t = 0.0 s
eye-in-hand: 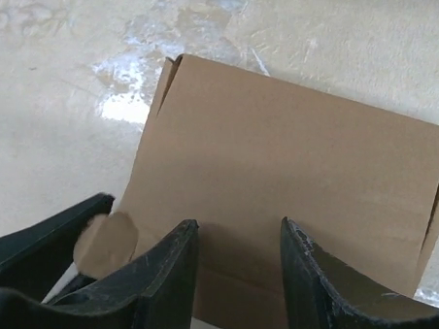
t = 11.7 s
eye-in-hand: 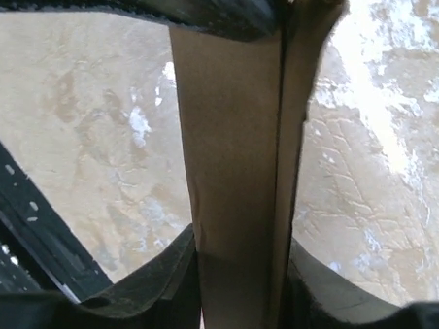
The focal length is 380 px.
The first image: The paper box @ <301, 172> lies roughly 1.4 inches from the fingertips.
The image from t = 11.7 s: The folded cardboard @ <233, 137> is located 3.1 inches from the end effector's fingertips.
